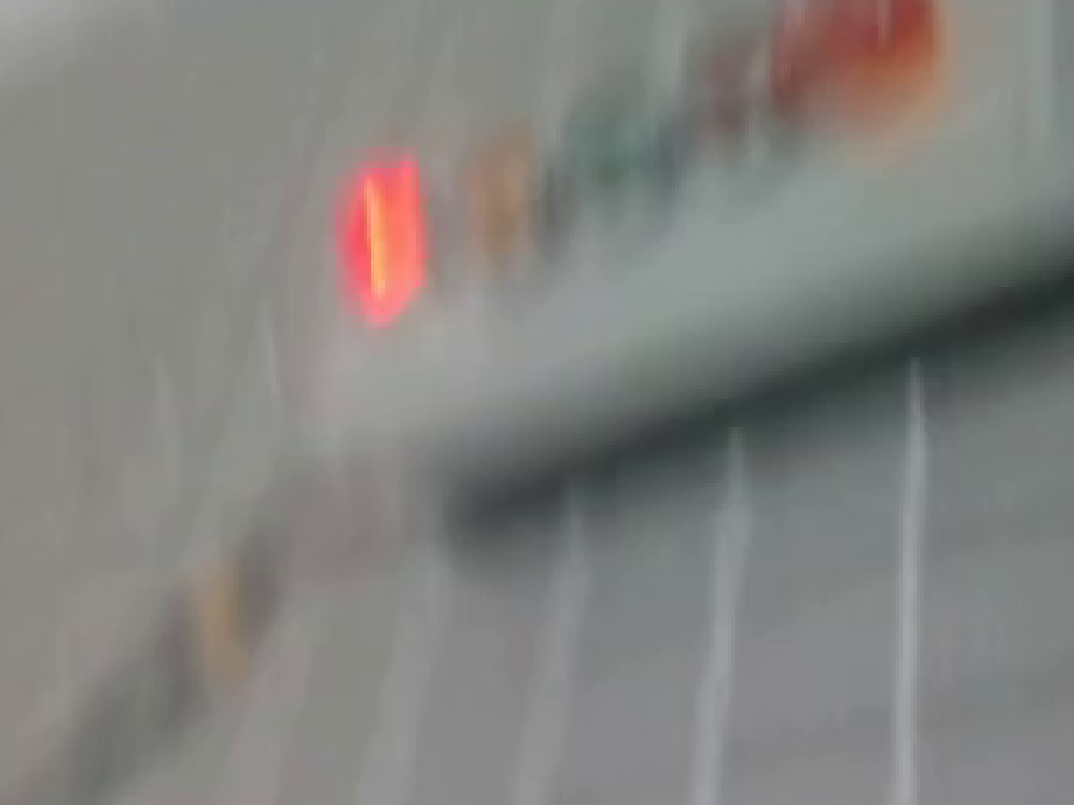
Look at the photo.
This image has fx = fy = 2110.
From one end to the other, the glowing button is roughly 41 mm.
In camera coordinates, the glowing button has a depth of 487 mm.
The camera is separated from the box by 436 mm.
